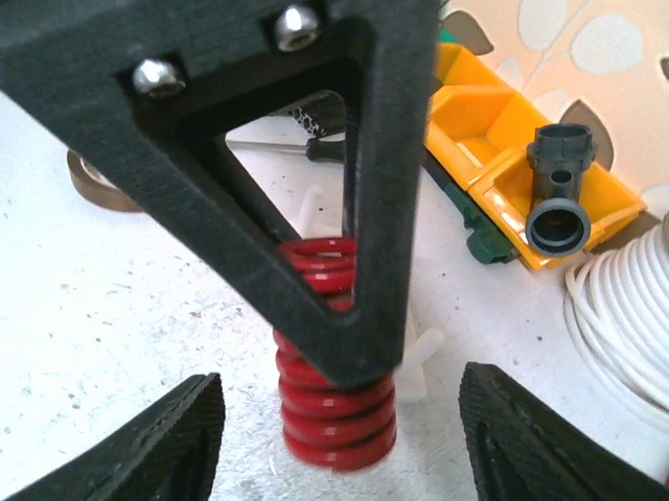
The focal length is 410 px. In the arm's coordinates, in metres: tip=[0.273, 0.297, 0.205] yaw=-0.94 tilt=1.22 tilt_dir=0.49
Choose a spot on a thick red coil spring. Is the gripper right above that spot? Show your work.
Thick red coil spring: at (340, 430)
Going straight down, the gripper lands at: (335, 388)
Gap right in the picture ≈ 0.002 m
Gap up in the picture ≈ -0.010 m
Picture right, in the arm's axes = (cos(yaw), sin(yaw)) = (cos(-0.94), sin(-0.94)) = (0.590, -0.808)
Picture up, in the arm's axes = (-sin(yaw), cos(yaw)) = (0.808, 0.590)
Move = gap right · picture right + gap up · picture up = 0.002 · (0.590, -0.808) + (-0.010) · (0.808, 0.590) = (-0.007, -0.008) m
Target = tip + move = (0.273, 0.297) + (-0.007, -0.008) = (0.266, 0.289) m
Distance to move = √((-0.007)² + (-0.008)²) = 0.011 m
Lined up (within 0.02 m)? 0.011 < 0.02, so yes
